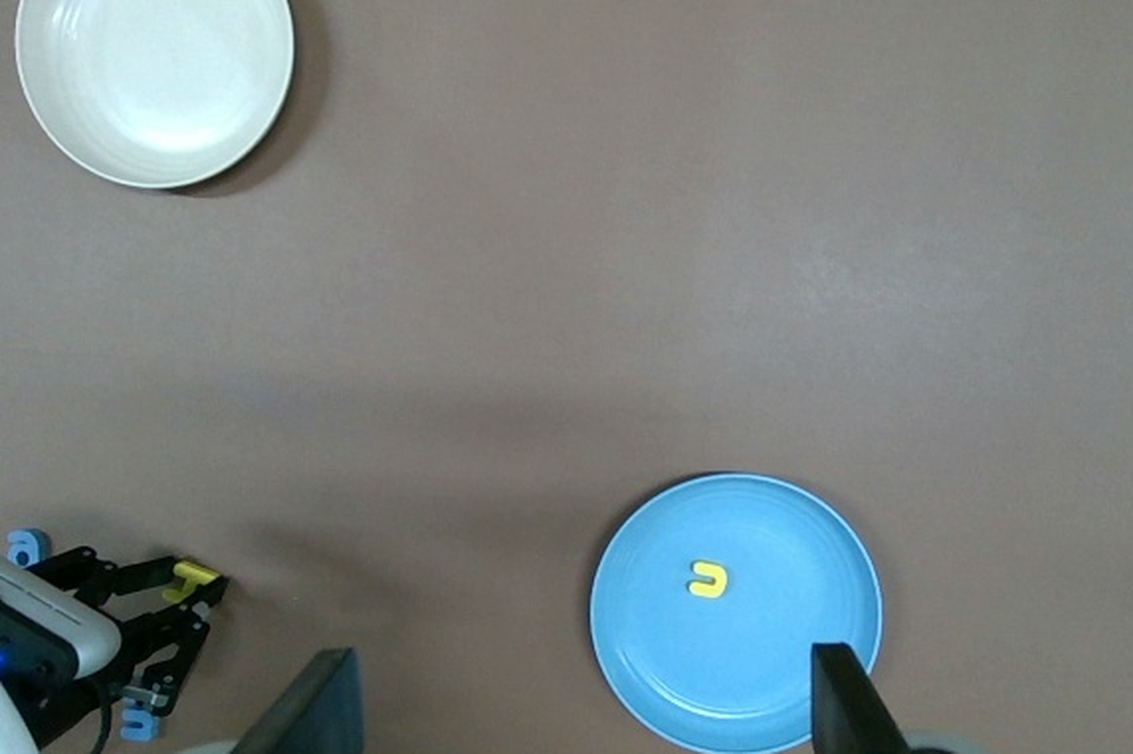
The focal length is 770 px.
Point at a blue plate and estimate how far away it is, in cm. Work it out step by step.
Location: (737, 570)
Edges: (637, 718), (827, 505)
Span in the image = √((827 - 637)² + (718 - 505)²) = 285 px
Physical span ≈ 19.8 cm
Depth = focal length · physical span / span in the image = 770 · 19.8 / 285 = 53.5 cm
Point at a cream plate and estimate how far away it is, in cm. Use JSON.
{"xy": [155, 32], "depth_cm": 54.7}
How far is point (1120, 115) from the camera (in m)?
0.52
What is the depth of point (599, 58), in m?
0.54
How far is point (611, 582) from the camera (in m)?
0.54
